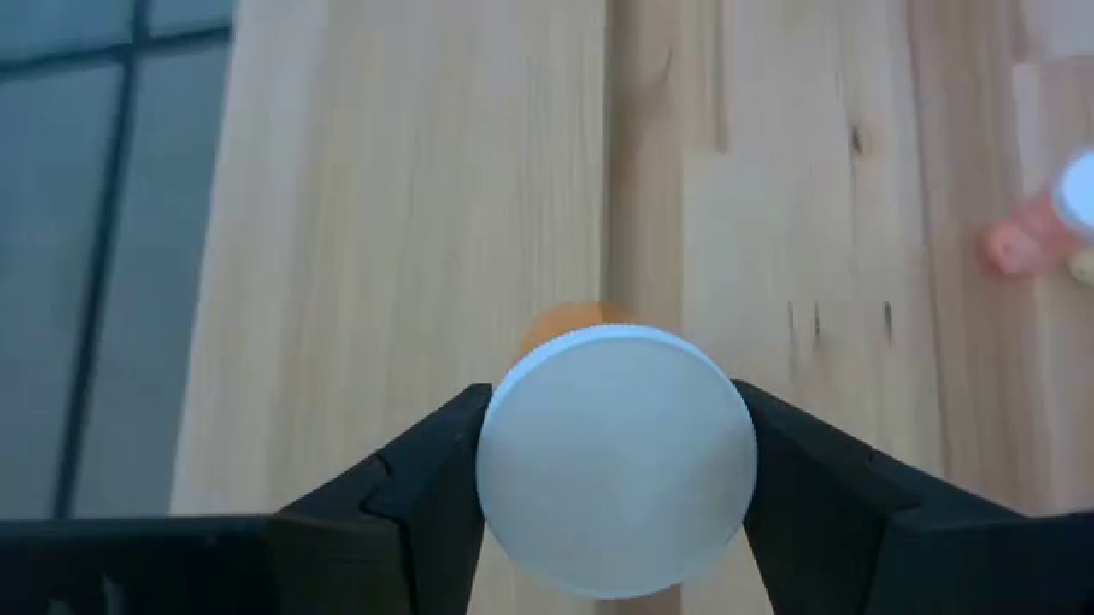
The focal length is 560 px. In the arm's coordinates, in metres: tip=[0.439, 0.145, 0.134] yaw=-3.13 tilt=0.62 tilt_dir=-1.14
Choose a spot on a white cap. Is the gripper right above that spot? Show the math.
White cap: pixel (617, 460)
Where the gripper would land: (603, 409)
Error right in the image ≈ 0.006 m
Error up in the image ≈ -0.009 m
Image right, in the arm's axes = (cos(yaw), sin(yaw)) = (cos(-3.13), sin(-3.13)) = (-1.000, -0.012)
Image up, in the arm's axes = (-sin(yaw), cos(yaw)) = (0.012, -1.000)
Move = error right × image right + error up × image up = 0.006 × (-1.000, -0.012) + (-0.009) × (0.012, -1.000) = (-0.006, 0.009) m
New position = tip + move = (0.439, 0.145) + (-0.006, 0.009) = (0.433, 0.154) m
Distance to move = √((-0.006)² + 0.009²) = 0.011 m
Lined up (within 0.02 m)? 0.011 < 0.02, so yes
